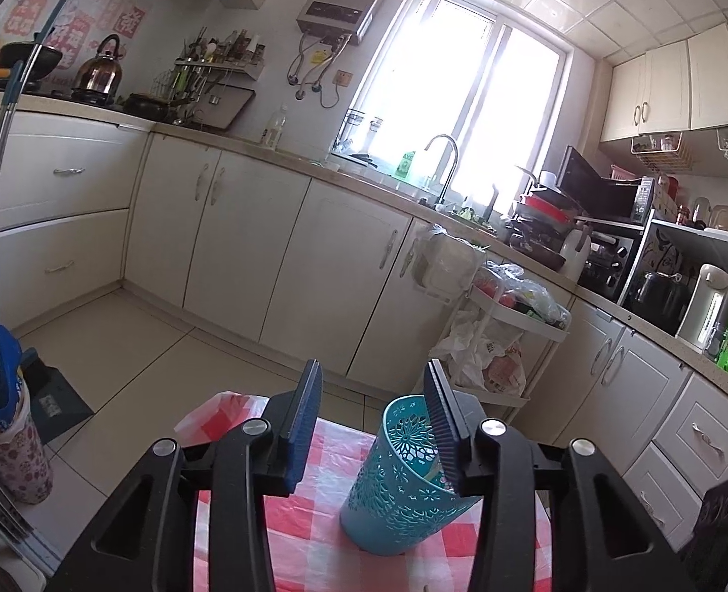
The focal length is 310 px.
- Pick the farther one: the point at (252, 187) or the point at (340, 497).
- The point at (252, 187).
- Pick the farther one: the point at (255, 173) or the point at (177, 505).
- The point at (255, 173).
- Pick the farther one: the point at (445, 149) or the point at (205, 291).
- The point at (445, 149).
- Estimate how far the point at (252, 187) lies from the point at (280, 245) in the physical scene. Round it.
- Roughly 24 centimeters.
- how far away is the point at (280, 245) from the camera in this shot
Round it.
- Roughly 107 centimeters.
